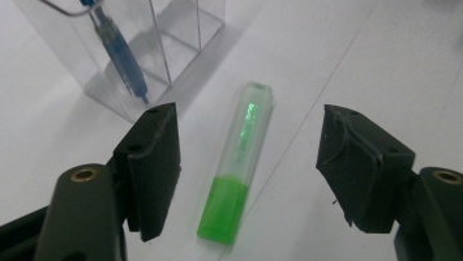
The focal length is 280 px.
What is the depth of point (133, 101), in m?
0.199
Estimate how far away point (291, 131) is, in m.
0.218
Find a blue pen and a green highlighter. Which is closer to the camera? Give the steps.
Blue pen: pixel (114, 43), depth ≈ 15.0 cm
Green highlighter: pixel (218, 227), depth ≈ 17.7 cm
Compare the depths: 15.0 < 17.7
Closer: blue pen
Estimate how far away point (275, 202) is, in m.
0.196
